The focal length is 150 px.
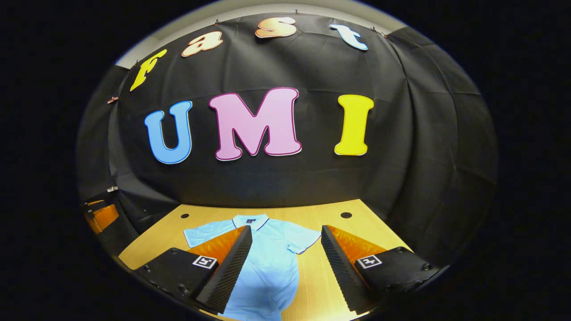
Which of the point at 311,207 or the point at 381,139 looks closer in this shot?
the point at 381,139

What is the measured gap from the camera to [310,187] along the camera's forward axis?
65.6 cm

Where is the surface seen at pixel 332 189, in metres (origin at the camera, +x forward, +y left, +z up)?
(0.666, -0.224, -0.142)

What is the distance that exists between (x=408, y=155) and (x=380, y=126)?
24.7 cm

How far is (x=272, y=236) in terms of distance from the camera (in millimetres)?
485

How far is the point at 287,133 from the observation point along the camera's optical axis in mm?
551

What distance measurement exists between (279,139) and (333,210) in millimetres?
461

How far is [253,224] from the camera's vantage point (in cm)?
56.8

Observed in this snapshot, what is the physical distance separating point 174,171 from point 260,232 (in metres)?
0.566

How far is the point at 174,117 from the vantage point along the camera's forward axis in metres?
0.488

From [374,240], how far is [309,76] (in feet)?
2.498

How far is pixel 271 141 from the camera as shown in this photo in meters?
0.562

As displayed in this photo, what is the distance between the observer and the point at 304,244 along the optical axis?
43.1cm

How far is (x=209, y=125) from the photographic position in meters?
0.525

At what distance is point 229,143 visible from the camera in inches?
21.75

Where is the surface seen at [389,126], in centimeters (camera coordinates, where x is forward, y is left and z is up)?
(54.0, -50.0, 20.7)

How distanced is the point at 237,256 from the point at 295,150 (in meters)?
0.518

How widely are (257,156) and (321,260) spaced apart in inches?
19.76

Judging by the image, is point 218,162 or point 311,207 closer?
point 218,162

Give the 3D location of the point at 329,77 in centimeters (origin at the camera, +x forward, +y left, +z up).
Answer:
(47.5, -17.9, 40.7)
